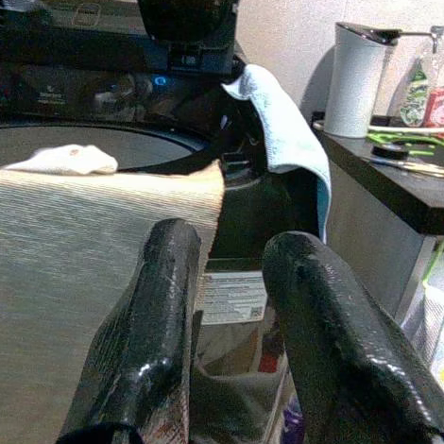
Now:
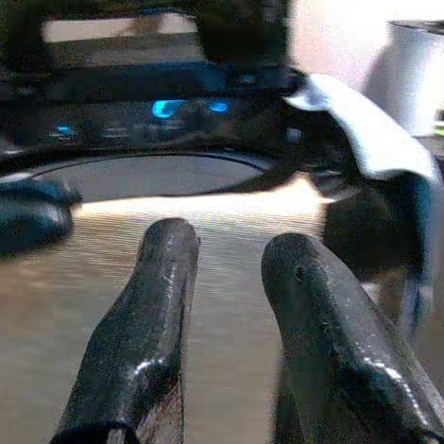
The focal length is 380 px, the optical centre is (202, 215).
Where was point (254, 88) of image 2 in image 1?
[196, 70]
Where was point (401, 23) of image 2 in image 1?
[348, 26]
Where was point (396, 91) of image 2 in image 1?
[337, 91]
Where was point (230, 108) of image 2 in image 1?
[171, 87]
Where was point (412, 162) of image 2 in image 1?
[312, 161]
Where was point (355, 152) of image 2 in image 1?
[266, 145]
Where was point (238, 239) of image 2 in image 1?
[139, 219]
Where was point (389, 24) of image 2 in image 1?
[337, 26]
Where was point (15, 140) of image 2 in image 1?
out of view
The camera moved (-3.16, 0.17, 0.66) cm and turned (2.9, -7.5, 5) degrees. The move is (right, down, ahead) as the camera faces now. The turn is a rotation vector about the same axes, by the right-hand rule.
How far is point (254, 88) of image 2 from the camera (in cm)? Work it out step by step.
In image 1: (196, 70)
Lens distortion: small
Corrected for the turn = (196, 70) rotated by (-2.9, 7.5, -5) degrees = (234, 90)
Parallax in x = 234 - 254 = -20 px
Pixels from centre = 234 - 202 = 32 px
Depth = (focal length · move right - pixels from centre · move ahead) / parallax = (380 · (-3.16) - 32 · 0.66) / (-20) = (-1200.8 - 21.12) / (-20) = -1221.92 / (-20) = 61.1 cm
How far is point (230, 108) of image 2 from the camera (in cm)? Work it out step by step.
In image 1: (171, 87)
Lens distortion: small
Corrected for the turn = (171, 87) rotated by (-2.9, 7.5, -5) degrees = (211, 109)
Parallax in x = 211 - 230 = -19 px
Pixels from centre = 211 - 202 = 9 px
Depth = (focal length · move right - pixels from centre · move ahead) / parallax = (380 · (-3.16) - 9 · 0.66) / (-19) = (-1200.8 - 5.94) / (-19) = -1206.74 / (-19) = 63.5 cm
